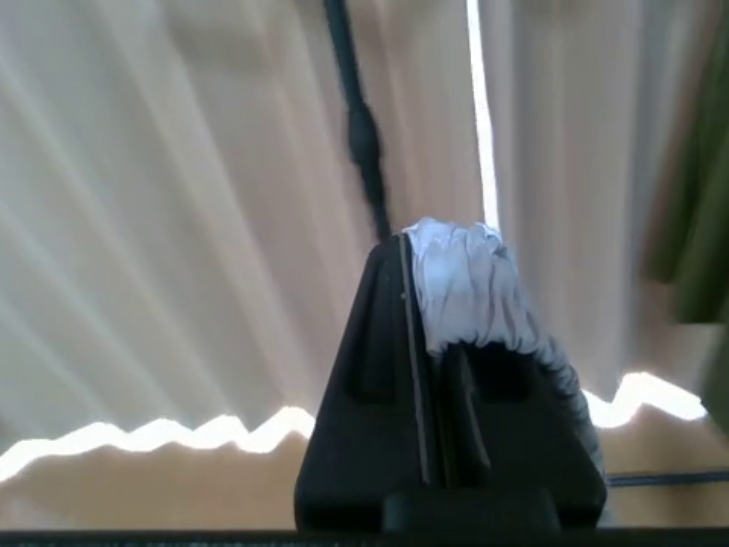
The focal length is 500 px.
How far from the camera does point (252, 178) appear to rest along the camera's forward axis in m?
0.77

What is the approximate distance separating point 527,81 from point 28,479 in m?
1.42

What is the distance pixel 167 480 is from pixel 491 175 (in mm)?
993

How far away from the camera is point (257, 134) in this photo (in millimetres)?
727

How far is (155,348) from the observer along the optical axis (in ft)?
3.42

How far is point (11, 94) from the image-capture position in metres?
0.72

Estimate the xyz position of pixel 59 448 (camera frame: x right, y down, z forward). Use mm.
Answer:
(-786, 453, 1283)

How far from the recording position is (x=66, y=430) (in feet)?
4.23

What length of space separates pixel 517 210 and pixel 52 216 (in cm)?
78.2

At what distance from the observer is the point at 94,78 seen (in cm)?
70.6

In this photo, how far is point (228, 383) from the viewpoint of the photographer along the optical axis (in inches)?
43.12

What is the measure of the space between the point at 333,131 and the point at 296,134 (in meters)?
0.06

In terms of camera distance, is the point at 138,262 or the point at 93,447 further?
the point at 93,447

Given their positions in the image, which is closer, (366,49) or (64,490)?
(366,49)

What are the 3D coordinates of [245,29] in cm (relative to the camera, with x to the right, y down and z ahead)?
(-15.5, -31.7, 64.1)

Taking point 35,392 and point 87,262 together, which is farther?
point 35,392

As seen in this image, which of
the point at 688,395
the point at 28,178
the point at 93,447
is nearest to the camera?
the point at 28,178

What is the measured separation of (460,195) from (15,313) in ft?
3.04

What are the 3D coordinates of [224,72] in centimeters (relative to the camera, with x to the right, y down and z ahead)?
(-18.9, -27.2, 66.7)

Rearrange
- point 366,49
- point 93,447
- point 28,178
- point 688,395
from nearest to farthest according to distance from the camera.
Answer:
point 366,49, point 28,178, point 688,395, point 93,447

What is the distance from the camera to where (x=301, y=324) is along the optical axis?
968mm

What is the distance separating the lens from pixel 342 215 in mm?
787

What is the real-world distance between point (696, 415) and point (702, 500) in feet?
0.62
